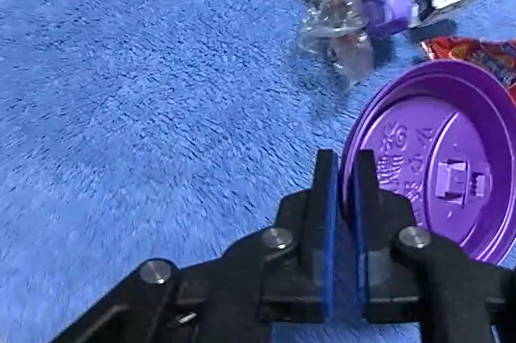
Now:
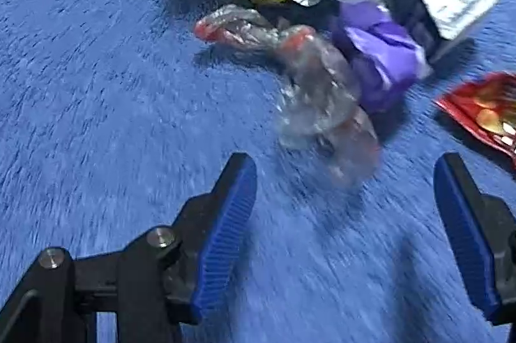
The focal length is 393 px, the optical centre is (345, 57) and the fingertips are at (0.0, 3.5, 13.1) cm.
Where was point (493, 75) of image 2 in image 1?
[466, 38]
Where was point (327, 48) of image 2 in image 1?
out of view
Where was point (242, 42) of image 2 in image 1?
out of view
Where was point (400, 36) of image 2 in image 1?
out of view
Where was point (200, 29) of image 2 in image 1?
out of view
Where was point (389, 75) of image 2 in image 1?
[392, 13]
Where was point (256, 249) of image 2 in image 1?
[263, 117]
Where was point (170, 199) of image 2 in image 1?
[205, 65]
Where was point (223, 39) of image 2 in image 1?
out of view
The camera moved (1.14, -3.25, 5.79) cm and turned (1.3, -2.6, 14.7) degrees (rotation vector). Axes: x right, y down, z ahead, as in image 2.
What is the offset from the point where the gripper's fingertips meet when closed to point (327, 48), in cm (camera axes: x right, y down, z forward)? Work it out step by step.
In image 1: out of view, so can't triangulate
Depth by eye ≈ 16.6 cm
Right of the camera = (x - centre x) × depth / focal length = (327 - 345) × 16.6 / 393 = -0.8 cm
Down from the camera = (y - centre y) × depth / focal length = (48 - 57) × 16.6 / 393 = -0.4 cm
From the fingertips = (right, down, depth) - fingertips = (-0.8, -0.4, 16.6) - (0.0, 3.5, 13.1) = (-0.8, -3.9, 3.5) cm
If I closed now, would that point be between the fingertips? no
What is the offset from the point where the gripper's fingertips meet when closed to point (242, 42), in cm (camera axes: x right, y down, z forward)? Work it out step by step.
In image 1: out of view, so can't triangulate
Depth by eye ≈ 18.7 cm
Right of the camera = (x - centre x) × depth / focal length = (242 - 345) × 18.7 / 393 = -4.9 cm
Down from the camera = (y - centre y) × depth / focal length = (42 - 57) × 18.7 / 393 = -0.7 cm
From the fingertips = (right, down, depth) - fingertips = (-4.9, -0.7, 18.7) - (0.0, 3.5, 13.1) = (-4.9, -4.2, 5.6) cm
If I closed now, would that point be between the fingertips? no
